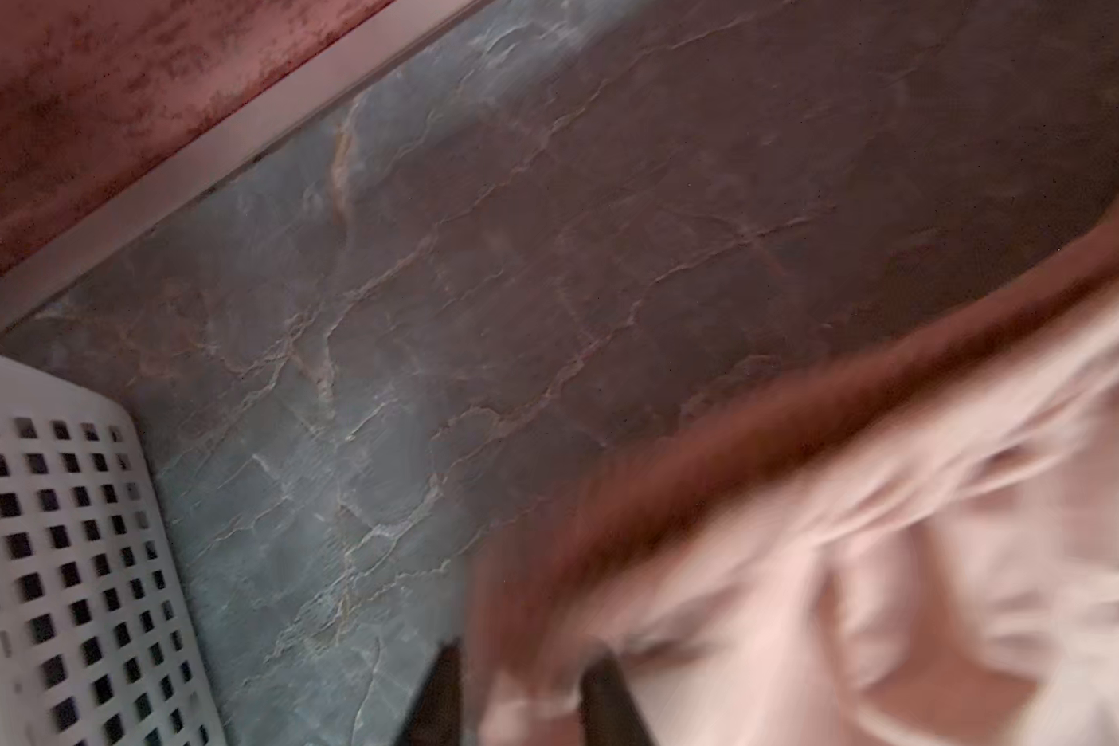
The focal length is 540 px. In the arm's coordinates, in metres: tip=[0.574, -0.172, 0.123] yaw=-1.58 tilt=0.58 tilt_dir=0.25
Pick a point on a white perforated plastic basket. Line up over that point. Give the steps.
White perforated plastic basket: pixel (73, 721)
Going straight down, the gripper lands at: (562, 546)
Gap right in the image: about -0.118 m
Gap up in the image: about -0.028 m
Image right, in the arm's axes = (cos(yaw), sin(yaw)) = (cos(-1.58), sin(-1.58)) = (-0.009, -1.000)
Image up, in the arm's axes = (-sin(yaw), cos(yaw)) = (1.000, -0.009)
Move = gap right * image right + gap up * image up = -0.118 * (-0.009, -1.000) + (-0.028) * (1.000, -0.009) = (-0.027, 0.118) m
Target = tip + move = (0.574, -0.172) + (-0.027, 0.118) = (0.547, -0.054) m
Distance to move = sqrt((-0.027)^2 + 0.118^2) = 0.121 m
Lined up before the move (within 0.02 m)? 0.121 >= 0.02, so no
